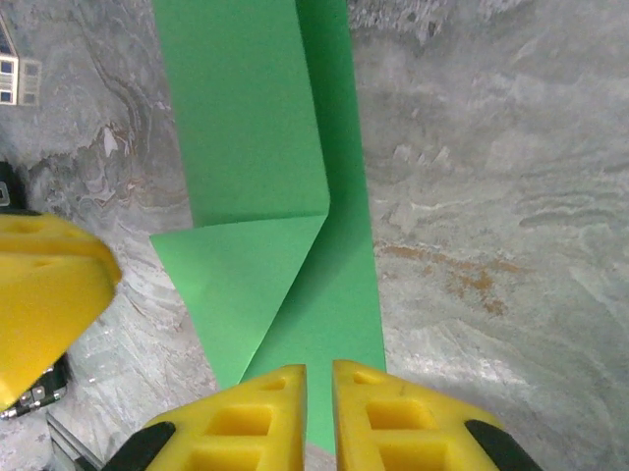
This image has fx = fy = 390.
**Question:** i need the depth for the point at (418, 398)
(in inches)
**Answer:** From the viewpoint of this photo, the point at (418, 398) is 2.8 in away.

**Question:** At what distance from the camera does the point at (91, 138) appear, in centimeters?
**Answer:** The z-distance from the camera to the point at (91, 138) is 26.7 cm.

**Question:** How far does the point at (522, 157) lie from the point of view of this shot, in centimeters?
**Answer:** Measured from the camera, the point at (522, 157) is 8.5 cm away.

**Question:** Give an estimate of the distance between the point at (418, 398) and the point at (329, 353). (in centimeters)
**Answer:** The real-world distance between the point at (418, 398) and the point at (329, 353) is approximately 7.2 cm.

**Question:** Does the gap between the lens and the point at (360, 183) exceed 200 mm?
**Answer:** No.

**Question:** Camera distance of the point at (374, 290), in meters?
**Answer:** The camera sees the point at (374, 290) at a depth of 0.121 m.

